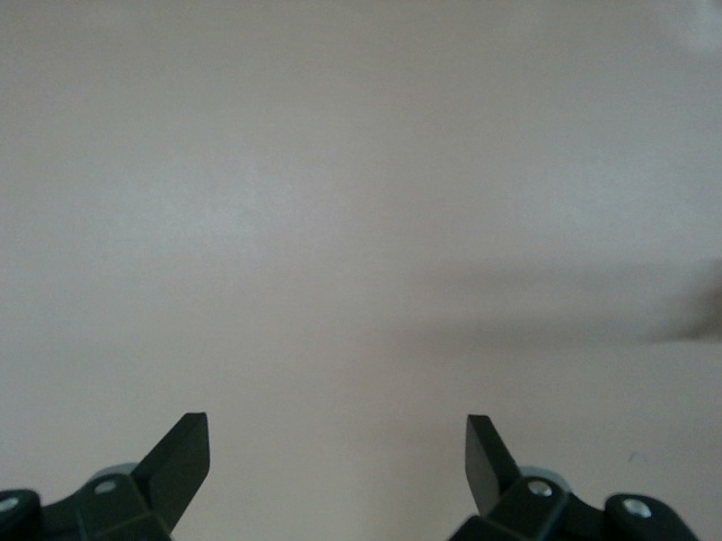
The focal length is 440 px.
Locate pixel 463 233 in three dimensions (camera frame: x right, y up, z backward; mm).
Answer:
(137, 58, -611)

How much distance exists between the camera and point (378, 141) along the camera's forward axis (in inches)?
23.62

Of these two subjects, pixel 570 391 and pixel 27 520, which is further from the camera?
pixel 570 391

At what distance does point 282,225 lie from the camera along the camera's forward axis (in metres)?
0.612

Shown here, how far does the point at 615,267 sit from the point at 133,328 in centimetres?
69.3

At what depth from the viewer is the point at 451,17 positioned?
58.4cm

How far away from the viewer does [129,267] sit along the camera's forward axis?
62.0 cm

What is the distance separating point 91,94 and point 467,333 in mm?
621

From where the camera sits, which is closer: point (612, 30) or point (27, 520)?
point (27, 520)

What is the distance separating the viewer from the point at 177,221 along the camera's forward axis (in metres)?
0.613

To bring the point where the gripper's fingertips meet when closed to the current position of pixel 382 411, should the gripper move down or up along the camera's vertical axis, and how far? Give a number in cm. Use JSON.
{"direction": "down", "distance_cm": 13.7}

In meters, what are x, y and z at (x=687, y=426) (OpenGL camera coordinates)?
(0.471, -0.221, -0.631)

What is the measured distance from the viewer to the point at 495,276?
61.6 cm

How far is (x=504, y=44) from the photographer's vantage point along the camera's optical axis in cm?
58.7

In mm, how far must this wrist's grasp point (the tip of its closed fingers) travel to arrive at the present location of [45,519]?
90

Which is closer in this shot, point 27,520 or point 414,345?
point 27,520

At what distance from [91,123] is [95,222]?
5.40 inches

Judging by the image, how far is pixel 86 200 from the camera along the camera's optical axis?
24.09 inches

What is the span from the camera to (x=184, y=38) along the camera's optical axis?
590 mm

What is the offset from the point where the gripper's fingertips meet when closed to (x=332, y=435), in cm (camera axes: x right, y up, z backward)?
(-3.7, -17.3, -47.6)

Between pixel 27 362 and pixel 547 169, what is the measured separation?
79.6cm

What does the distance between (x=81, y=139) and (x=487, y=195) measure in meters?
0.571

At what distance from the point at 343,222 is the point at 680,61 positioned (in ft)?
1.657

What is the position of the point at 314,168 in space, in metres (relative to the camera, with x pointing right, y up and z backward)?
(-0.070, 0.148, -0.604)

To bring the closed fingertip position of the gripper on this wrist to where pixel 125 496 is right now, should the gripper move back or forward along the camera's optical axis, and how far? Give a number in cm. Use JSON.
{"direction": "back", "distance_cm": 6.3}
